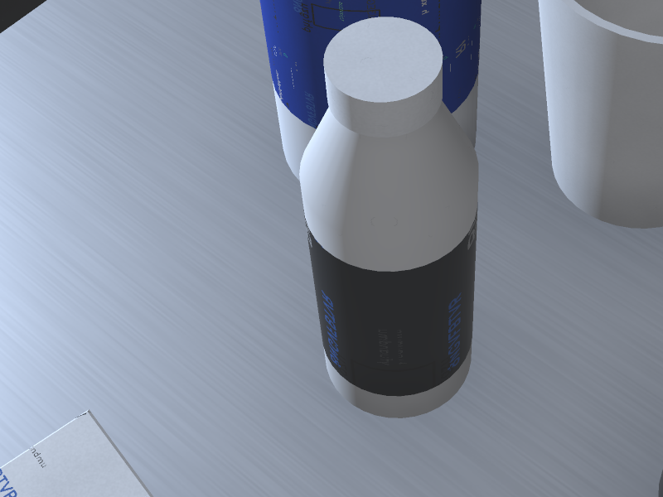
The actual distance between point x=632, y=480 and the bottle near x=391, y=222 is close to 13.0cm.
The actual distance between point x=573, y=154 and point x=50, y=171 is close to 20.3cm.
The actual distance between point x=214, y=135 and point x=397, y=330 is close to 15.7cm.
